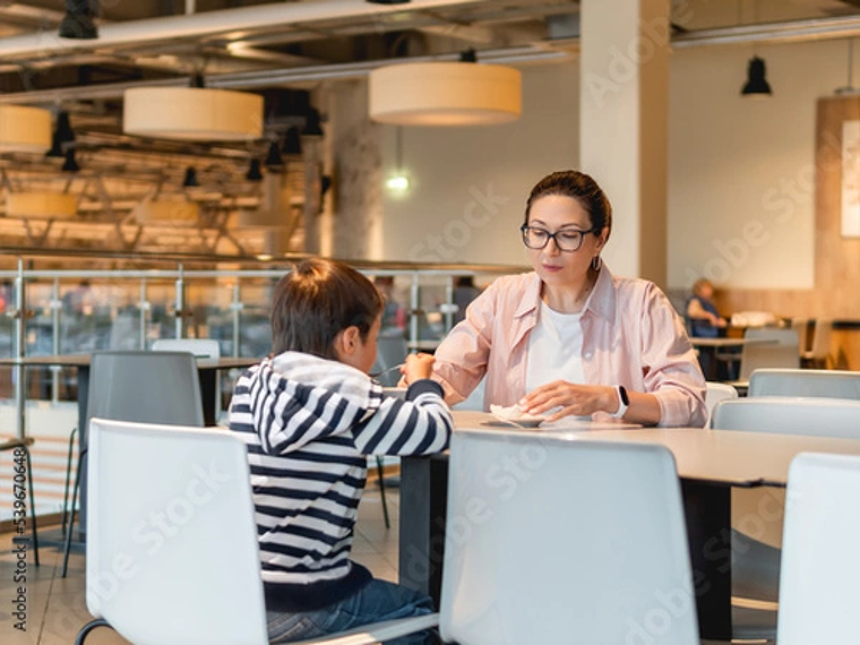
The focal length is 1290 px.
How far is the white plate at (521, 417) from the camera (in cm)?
228.7
